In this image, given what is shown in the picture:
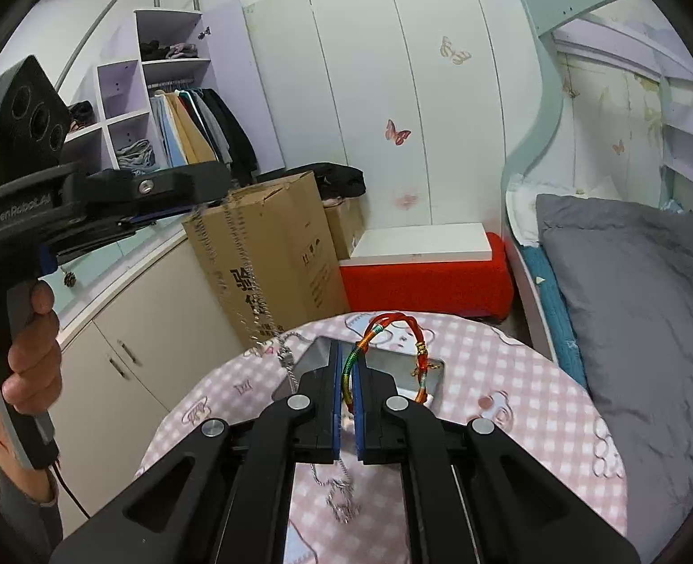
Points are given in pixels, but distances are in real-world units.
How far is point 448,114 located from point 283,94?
0.823 meters

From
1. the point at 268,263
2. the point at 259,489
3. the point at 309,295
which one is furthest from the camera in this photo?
the point at 309,295

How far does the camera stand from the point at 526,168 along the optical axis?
3.346ft

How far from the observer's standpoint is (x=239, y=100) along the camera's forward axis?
1143mm

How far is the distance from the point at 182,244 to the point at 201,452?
3.532ft

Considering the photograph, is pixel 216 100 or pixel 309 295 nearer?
pixel 309 295

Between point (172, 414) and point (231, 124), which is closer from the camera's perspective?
point (172, 414)

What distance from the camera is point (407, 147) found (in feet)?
3.878

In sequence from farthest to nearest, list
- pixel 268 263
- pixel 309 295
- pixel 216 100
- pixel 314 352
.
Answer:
pixel 216 100
pixel 309 295
pixel 268 263
pixel 314 352

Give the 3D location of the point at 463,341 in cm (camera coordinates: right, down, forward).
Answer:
(14.9, 7.5, 32.4)

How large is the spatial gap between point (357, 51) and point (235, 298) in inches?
48.89

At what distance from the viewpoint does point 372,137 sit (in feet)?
3.946

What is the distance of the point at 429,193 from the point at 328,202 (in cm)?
52.1

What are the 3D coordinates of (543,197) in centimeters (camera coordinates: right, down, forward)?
(82.7, -35.4, 90.6)

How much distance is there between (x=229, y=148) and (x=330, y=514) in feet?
4.604

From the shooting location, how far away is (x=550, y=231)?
0.819 metres

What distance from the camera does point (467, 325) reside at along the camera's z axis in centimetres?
34.4

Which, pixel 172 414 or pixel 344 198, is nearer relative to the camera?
pixel 172 414

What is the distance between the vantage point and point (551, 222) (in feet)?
2.743

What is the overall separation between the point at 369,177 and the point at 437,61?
69.2 cm

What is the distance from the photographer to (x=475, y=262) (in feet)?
3.516

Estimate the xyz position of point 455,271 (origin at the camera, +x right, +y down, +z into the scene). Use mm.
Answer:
(452, -42, 1088)

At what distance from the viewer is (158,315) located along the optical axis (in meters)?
0.835
